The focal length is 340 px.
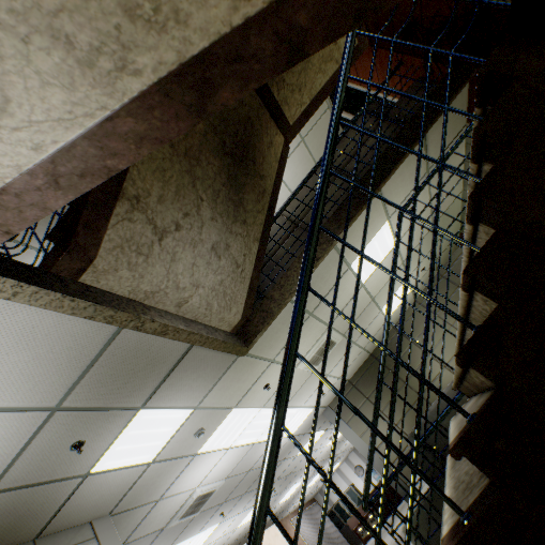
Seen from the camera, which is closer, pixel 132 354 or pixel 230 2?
pixel 230 2

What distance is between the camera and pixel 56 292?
8.04 feet

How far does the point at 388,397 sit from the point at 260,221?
676 cm

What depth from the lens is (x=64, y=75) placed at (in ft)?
3.91

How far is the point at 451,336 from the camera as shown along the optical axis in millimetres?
8964

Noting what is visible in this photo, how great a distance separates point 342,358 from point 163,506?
4.65m

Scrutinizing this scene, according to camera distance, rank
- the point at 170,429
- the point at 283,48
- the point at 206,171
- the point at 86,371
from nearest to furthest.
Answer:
the point at 283,48
the point at 86,371
the point at 206,171
the point at 170,429

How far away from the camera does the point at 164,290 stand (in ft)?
11.5

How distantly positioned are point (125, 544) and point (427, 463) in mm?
5383

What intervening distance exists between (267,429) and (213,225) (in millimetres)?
5198

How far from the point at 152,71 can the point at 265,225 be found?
3903 mm

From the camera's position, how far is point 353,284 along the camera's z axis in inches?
240

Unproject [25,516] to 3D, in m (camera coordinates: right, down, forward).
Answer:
(-2.62, 2.60, 3.69)

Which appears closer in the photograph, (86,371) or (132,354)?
(86,371)

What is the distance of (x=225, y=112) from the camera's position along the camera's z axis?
4.16 m

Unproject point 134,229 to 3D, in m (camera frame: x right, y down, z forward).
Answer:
(-1.23, -0.38, 3.14)

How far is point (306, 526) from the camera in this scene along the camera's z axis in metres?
16.7

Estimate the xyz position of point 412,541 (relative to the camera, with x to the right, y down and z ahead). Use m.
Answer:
(1.45, 2.77, 3.41)

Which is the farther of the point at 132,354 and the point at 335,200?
the point at 335,200

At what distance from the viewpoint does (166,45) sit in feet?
3.83

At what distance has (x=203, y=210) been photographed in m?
3.93

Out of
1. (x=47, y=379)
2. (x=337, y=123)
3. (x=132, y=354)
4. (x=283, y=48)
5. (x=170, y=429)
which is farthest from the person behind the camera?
(x=170, y=429)

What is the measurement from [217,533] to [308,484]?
748cm
